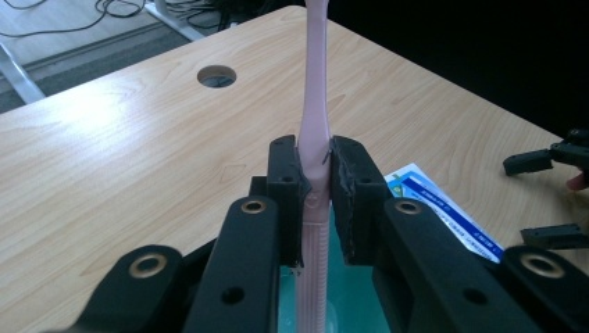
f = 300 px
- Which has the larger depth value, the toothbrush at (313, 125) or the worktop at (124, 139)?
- the worktop
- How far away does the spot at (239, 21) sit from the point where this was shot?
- 151.2 cm
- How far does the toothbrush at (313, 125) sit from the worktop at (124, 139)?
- 27.0 cm
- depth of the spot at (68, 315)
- 20.2 cm
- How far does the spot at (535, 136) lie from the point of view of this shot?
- 38.1 cm
